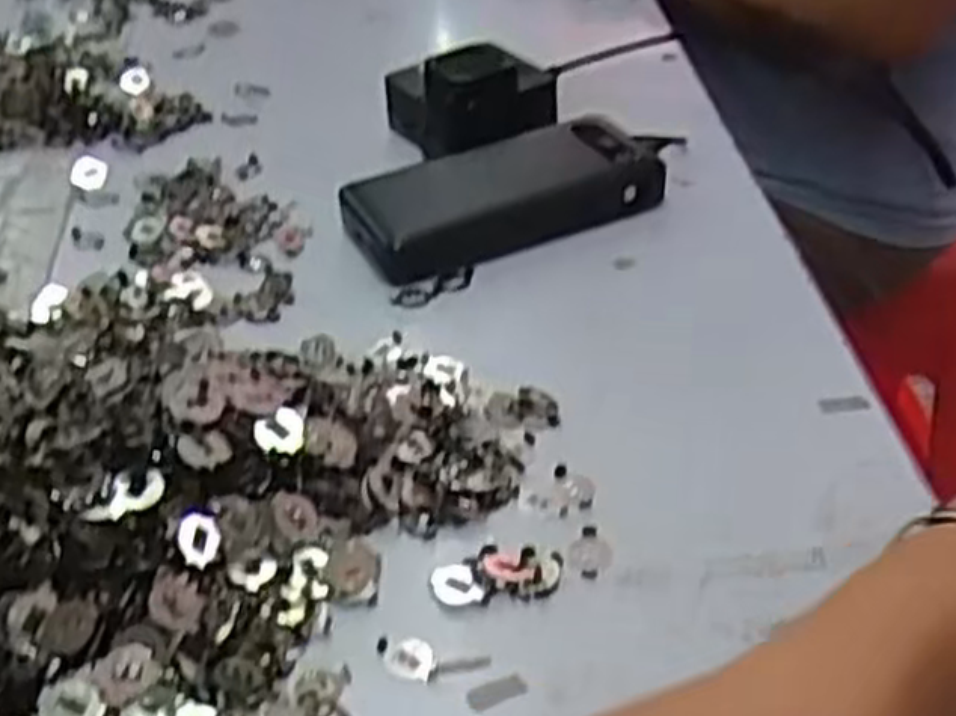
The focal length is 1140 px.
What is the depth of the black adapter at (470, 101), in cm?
64.4
